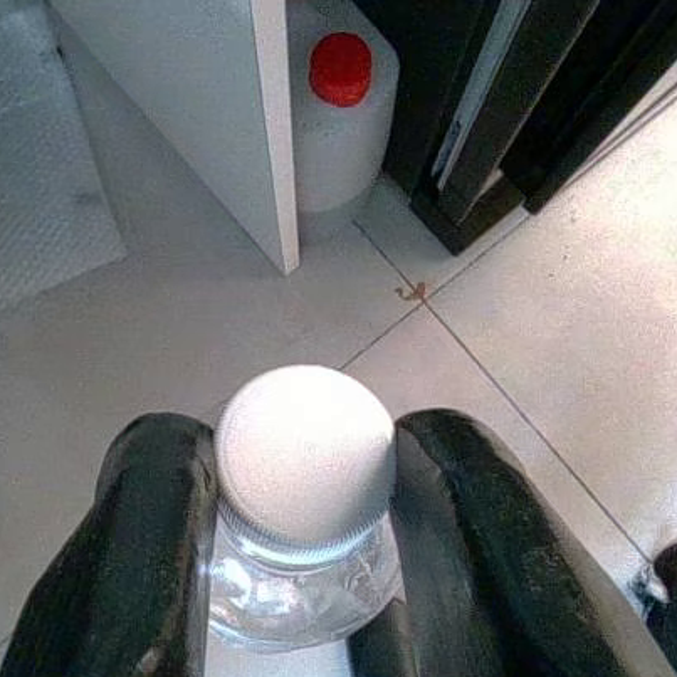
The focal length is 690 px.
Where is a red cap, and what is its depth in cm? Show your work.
Position in the image: (345, 94)
Edge pixels: (309, 70), (372, 70)
Apparent size = 372 - 309 = 63 px
True size ~ 4.2 cm
Distance from the camera = focal length * true size / apparent size = 690 * 4.2 / 63 = 46.0 cm
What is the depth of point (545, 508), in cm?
7.1
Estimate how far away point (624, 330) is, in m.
0.67
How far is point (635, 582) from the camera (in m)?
0.64
